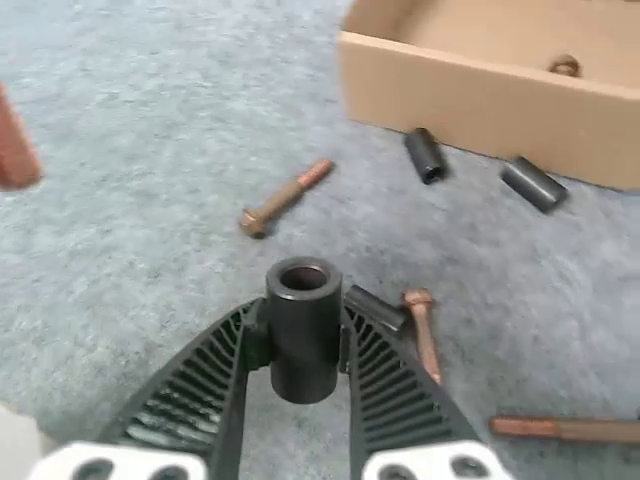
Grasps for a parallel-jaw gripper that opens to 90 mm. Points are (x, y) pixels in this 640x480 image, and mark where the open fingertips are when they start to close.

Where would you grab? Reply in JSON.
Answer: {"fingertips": [[272, 186], [308, 210]]}

